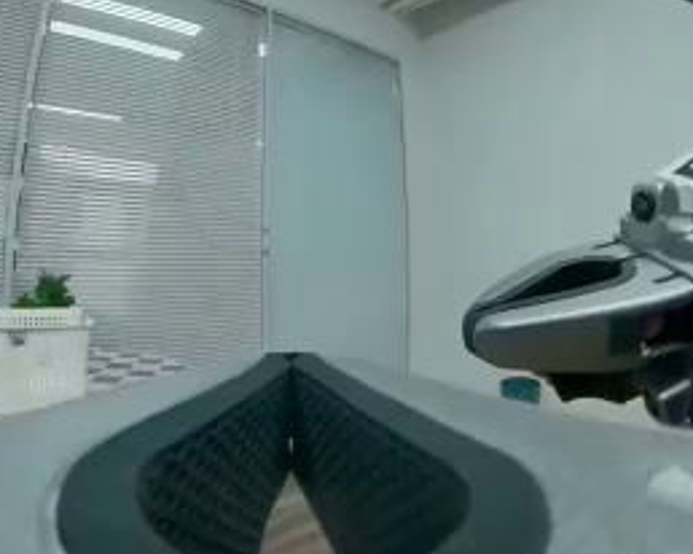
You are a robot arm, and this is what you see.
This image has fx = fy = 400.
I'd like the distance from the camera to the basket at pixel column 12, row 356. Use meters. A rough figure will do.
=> 0.8 meters
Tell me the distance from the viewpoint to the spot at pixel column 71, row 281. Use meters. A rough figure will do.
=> 1.4 meters
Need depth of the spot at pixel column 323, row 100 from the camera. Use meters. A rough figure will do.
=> 2.2 meters
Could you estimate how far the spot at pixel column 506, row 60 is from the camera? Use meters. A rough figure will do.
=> 2.3 meters
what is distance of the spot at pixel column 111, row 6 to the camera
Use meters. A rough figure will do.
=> 1.3 meters
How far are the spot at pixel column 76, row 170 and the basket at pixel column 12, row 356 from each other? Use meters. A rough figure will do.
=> 0.9 meters
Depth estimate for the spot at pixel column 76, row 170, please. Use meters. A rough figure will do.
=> 1.3 meters
